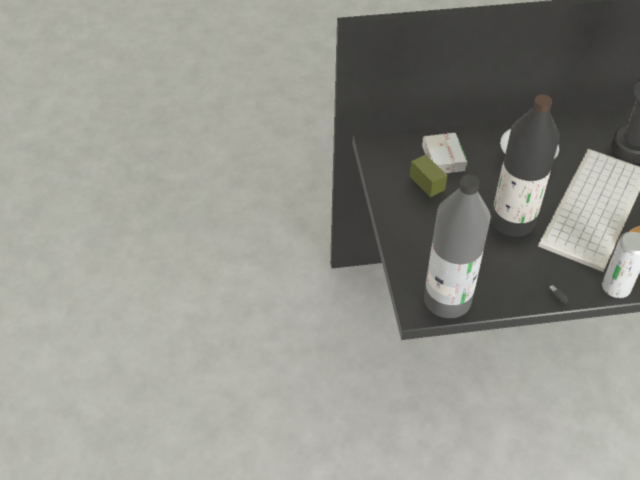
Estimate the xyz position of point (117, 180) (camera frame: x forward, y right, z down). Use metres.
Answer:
(2.807, -0.623, -0.183)

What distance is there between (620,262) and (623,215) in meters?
0.22

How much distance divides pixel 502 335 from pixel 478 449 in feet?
1.16

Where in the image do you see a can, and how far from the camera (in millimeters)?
(623, 266), 1626 millimeters

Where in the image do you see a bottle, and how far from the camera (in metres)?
[525,170], 1.656 metres

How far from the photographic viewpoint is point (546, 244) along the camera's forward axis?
5.778 feet

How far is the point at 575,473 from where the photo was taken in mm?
2184

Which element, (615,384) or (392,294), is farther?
(615,384)

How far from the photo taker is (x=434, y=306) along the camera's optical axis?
165.3 cm

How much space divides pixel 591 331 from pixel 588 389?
0.19 meters

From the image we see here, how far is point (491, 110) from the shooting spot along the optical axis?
2.21m

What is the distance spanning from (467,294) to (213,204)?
50.51 inches

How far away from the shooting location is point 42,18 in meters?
3.34

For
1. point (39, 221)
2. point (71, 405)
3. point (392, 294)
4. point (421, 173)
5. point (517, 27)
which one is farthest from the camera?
point (39, 221)

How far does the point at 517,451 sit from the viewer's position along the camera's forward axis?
222.1 centimetres

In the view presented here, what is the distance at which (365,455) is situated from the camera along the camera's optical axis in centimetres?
221.0

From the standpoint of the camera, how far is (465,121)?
7.308 ft

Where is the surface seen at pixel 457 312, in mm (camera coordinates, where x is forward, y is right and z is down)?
(1652, 249, 131)

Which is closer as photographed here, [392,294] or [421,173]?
[392,294]
